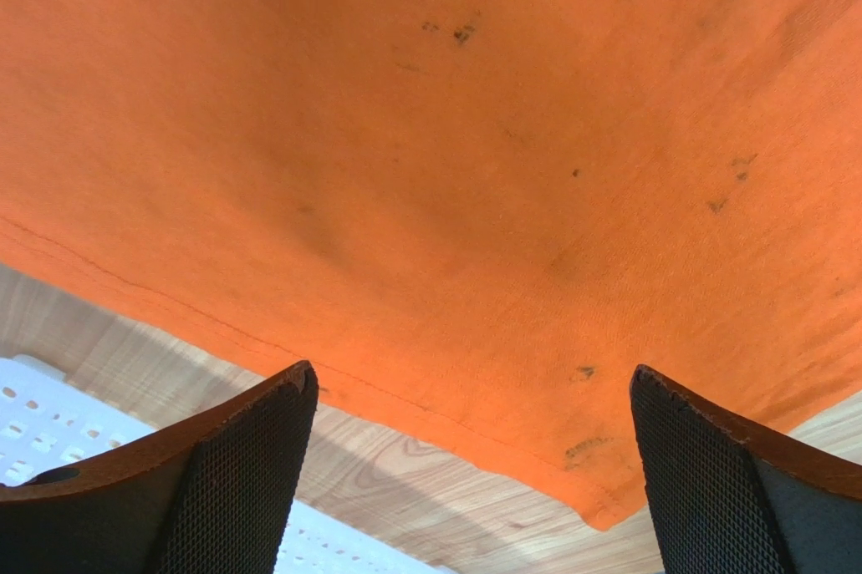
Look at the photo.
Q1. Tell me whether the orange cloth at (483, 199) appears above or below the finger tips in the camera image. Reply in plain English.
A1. In the camera image, the orange cloth at (483, 199) is above the finger tips.

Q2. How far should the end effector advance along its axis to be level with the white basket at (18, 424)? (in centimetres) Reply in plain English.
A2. In the gripper's forward direction, the gap from the tips to the white basket at (18, 424) measures 1.4 cm.

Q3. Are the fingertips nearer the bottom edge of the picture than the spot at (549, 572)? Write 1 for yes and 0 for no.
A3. 0.

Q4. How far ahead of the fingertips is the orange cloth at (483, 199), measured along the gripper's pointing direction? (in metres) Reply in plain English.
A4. The remaining forward travel before the fingers are even with the orange cloth at (483, 199) is 0.044 m.

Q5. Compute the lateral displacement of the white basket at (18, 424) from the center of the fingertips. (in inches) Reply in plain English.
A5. Measured left/right from the fingertips, the white basket at (18, 424) sits 6.8 in to the left.

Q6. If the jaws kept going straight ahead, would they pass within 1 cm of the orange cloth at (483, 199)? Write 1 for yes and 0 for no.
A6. 0

